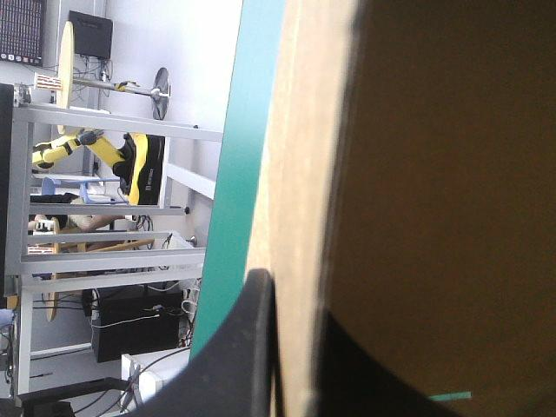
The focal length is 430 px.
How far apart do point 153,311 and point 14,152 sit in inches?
55.42

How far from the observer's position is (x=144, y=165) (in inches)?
84.86

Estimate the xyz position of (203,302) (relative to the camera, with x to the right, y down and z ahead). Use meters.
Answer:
(-0.086, 0.141, 0.525)

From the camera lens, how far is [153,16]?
2.765 m

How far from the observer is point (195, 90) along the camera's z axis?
2.210m

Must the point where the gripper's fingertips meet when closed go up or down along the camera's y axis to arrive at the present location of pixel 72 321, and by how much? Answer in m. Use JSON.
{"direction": "down", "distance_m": 0.746}

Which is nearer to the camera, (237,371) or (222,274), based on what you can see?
(237,371)

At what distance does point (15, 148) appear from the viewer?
106.5 centimetres

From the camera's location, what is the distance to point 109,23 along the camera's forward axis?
367.0 cm

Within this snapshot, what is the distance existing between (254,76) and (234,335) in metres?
0.394

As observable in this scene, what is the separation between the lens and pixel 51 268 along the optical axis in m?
1.234

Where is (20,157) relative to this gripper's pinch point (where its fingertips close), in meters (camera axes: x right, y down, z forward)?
(-0.629, -0.105, 0.953)

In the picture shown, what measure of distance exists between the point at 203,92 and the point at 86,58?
2078 mm

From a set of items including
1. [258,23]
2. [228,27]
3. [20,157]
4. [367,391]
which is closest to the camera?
[367,391]

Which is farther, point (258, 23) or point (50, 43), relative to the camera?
point (50, 43)

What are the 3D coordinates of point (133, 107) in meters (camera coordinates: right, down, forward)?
(-0.988, -0.562, 3.027)

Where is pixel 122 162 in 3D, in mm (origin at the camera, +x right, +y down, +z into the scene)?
(-814, -131, 2321)

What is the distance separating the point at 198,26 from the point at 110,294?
143.1cm

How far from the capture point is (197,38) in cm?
220.6

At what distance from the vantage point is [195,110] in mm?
2199

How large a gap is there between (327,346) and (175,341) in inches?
97.82

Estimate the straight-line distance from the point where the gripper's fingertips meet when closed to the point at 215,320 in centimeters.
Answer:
40.6

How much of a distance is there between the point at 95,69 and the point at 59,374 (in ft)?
8.259

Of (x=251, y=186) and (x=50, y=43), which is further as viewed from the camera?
(x=50, y=43)

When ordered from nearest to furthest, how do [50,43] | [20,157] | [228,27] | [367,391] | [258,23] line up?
[367,391]
[258,23]
[20,157]
[228,27]
[50,43]

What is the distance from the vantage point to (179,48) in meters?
2.404

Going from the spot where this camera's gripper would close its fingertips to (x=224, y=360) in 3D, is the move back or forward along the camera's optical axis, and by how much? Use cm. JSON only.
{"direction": "back", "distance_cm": 4.6}
